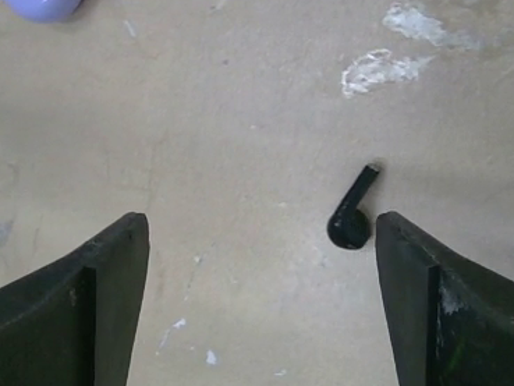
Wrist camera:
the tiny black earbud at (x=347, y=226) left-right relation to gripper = right
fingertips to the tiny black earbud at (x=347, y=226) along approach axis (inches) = 1.1
